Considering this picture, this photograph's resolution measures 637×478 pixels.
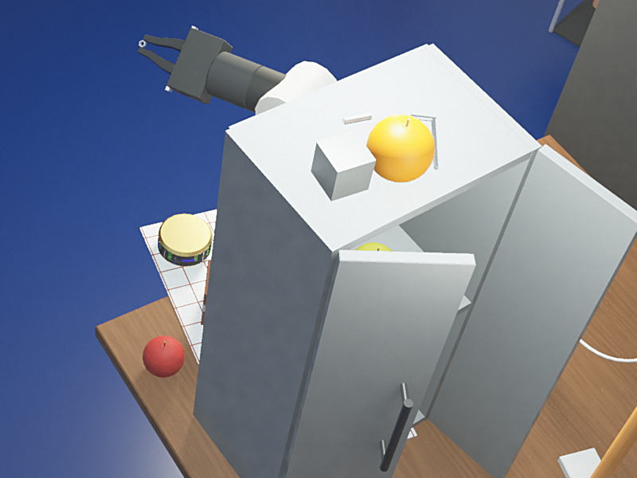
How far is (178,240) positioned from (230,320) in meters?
0.43

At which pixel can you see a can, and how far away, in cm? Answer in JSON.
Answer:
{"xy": [185, 240], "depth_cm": 183.6}

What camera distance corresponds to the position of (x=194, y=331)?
1.77m

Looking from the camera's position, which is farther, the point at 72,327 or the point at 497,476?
the point at 72,327

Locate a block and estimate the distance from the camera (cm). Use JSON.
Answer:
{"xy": [342, 166], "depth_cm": 117.2}

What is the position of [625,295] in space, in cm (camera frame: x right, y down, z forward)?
(50.4, 9.2, 194.1)

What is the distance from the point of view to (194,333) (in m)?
1.77

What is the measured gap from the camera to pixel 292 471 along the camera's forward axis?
1.48m

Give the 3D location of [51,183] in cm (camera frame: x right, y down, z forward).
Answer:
(-62.8, -13.0, 277.9)

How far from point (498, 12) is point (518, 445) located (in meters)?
2.07

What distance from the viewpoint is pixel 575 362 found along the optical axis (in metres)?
1.84

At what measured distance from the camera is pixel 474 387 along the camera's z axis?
63.19 inches

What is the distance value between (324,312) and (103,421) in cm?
128.1

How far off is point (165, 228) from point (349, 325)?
672mm

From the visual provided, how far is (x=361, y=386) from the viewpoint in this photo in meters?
1.34

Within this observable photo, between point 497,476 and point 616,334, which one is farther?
point 616,334

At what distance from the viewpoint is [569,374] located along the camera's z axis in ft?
5.98

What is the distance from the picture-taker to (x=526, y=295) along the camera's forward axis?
1.43 meters

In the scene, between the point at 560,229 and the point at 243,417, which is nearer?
the point at 560,229
